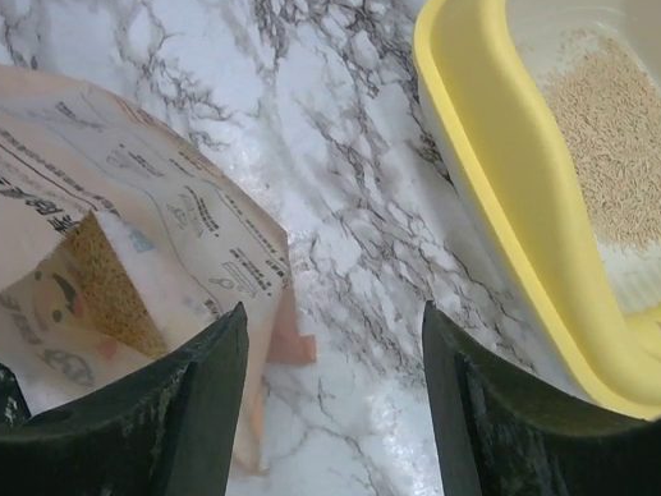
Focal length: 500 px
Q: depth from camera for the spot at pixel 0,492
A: 0.050 m from the camera.
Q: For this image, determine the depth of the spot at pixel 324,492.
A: About 0.369 m from the camera.
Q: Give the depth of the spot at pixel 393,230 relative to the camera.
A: About 0.421 m from the camera.
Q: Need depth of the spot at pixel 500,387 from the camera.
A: Maybe 0.086 m.
